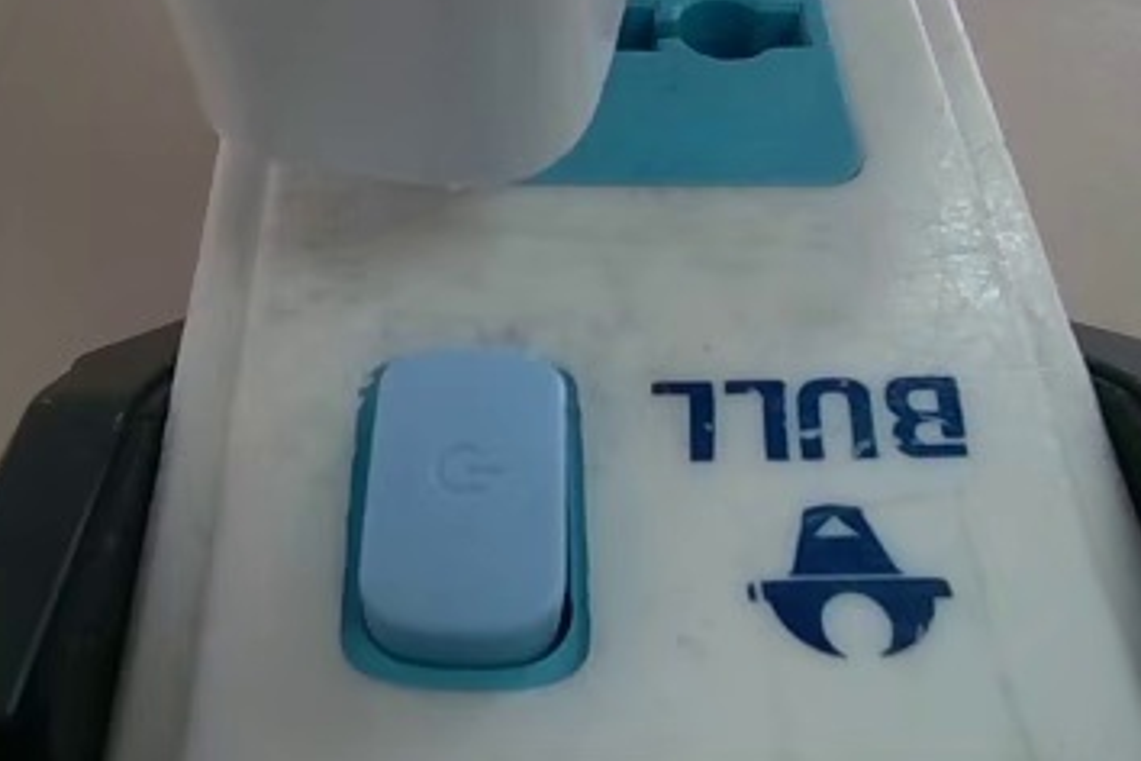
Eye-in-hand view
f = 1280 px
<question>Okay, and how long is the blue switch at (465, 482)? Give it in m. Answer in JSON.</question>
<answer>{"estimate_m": 0.02}</answer>
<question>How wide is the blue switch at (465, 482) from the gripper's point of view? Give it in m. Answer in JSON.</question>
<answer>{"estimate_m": 0.01}</answer>
